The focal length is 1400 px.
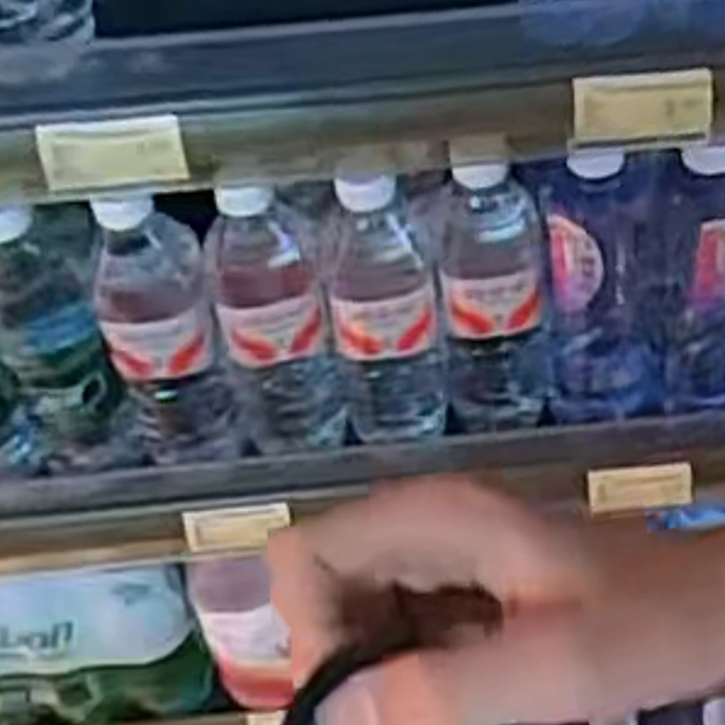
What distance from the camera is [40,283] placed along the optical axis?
0.821 meters

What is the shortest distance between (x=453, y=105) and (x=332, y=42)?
0.065 m

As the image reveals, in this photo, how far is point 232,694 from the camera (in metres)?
1.093

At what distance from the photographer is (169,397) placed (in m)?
0.847

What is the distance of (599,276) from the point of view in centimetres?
77.3

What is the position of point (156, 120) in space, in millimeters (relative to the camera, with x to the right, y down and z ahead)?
(-95, -113, 658)

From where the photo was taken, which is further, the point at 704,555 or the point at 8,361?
the point at 8,361

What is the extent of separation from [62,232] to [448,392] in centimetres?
24.4

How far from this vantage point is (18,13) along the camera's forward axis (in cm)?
64.7

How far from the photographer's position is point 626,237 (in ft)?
2.511

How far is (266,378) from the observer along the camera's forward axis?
0.838 m

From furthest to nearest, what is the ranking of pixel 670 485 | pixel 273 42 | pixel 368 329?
pixel 670 485, pixel 368 329, pixel 273 42

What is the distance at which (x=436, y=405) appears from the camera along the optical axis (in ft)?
2.828

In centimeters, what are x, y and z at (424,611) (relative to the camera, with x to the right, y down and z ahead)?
(1.8, 6.8, 39.1)

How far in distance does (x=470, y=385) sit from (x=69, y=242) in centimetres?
24.9

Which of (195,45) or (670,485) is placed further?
(670,485)

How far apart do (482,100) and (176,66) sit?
14.1 cm

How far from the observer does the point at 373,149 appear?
2.192ft

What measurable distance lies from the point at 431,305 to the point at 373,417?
10.5cm

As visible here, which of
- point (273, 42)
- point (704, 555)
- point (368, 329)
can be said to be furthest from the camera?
point (368, 329)

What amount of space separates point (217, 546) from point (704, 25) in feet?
1.522

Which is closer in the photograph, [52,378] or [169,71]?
[169,71]

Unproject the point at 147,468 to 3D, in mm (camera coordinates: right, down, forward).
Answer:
(-130, 63, 886)
